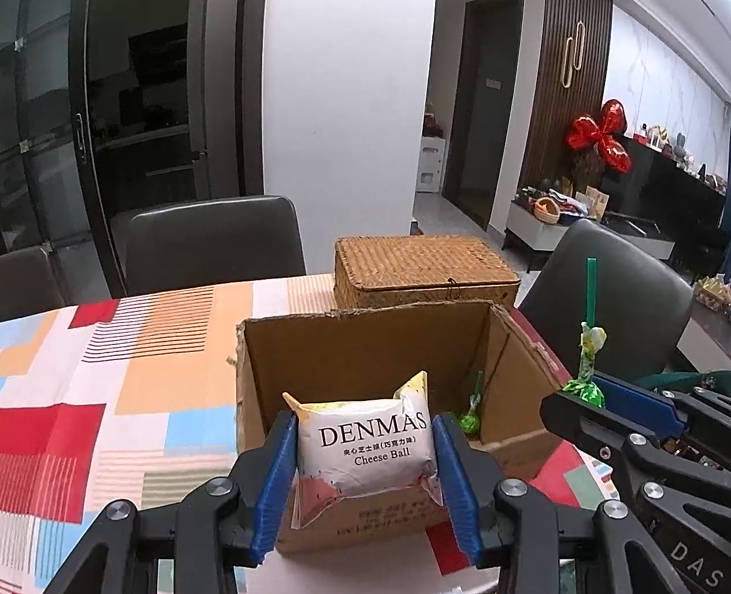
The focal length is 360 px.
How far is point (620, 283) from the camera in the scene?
625 millimetres

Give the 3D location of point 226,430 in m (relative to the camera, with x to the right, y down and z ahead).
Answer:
(-0.153, 0.144, 0.348)

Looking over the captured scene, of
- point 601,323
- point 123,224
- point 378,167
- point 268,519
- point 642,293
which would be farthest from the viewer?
point 123,224

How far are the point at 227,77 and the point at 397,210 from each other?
87.4cm

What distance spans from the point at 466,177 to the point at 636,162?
170.9 cm

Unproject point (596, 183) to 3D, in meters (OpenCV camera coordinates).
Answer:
(1.736, -0.907, 2.192)

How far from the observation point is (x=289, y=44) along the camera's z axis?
0.960 metres

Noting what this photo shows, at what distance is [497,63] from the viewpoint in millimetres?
2447

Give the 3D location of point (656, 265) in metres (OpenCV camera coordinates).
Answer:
(0.615, -0.085, 0.566)

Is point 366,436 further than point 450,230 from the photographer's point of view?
No

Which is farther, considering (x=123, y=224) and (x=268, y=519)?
(x=123, y=224)

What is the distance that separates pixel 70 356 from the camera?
408mm

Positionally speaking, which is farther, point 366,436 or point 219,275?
point 219,275

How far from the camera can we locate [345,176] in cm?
129.9

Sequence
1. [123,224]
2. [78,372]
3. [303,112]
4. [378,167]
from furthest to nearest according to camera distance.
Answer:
[123,224], [378,167], [303,112], [78,372]

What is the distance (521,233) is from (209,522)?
2550mm

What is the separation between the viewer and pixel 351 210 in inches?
54.53

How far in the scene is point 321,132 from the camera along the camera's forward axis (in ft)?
3.856

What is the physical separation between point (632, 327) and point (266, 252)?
0.771 m

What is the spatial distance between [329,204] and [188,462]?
116.9 cm

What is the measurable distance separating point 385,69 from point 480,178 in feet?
7.440

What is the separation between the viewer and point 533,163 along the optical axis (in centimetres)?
221.0

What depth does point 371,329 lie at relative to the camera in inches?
11.99
